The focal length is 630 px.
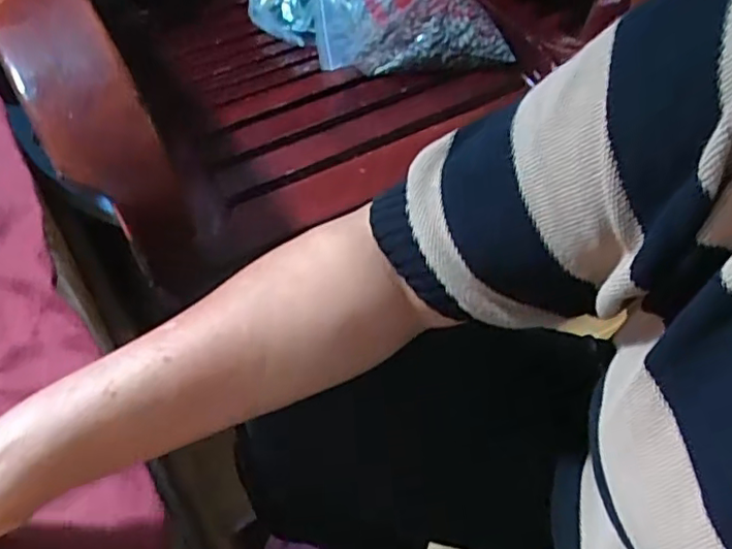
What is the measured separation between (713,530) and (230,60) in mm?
730

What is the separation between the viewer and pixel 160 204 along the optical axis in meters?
0.488

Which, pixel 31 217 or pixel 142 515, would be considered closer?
pixel 142 515

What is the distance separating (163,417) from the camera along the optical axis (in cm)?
31.8

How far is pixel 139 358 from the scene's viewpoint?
12.50 inches

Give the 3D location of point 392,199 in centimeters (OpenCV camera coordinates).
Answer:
(1.5, -4.2, 35.2)

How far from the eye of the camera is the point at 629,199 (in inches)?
10.00

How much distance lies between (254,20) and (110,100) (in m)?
0.487

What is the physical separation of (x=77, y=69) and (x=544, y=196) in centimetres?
34.0

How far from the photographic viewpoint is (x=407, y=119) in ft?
2.301

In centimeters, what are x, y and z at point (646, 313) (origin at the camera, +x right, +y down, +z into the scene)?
(12.7, 1.7, 28.4)

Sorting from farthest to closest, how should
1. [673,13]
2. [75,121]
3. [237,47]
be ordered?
[237,47] > [75,121] > [673,13]

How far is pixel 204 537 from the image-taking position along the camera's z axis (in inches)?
18.98

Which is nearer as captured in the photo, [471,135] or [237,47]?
[471,135]

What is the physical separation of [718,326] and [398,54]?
0.565 meters

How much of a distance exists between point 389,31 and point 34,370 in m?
0.517

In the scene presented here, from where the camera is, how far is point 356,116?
2.318 feet

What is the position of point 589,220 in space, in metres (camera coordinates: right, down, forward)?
(0.097, -0.024, 0.272)

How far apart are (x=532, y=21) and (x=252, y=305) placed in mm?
761

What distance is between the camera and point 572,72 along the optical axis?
0.914ft

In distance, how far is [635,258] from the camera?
260 millimetres

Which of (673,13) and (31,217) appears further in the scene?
(31,217)

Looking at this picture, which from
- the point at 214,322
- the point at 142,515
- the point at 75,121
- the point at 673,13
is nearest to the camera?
the point at 673,13
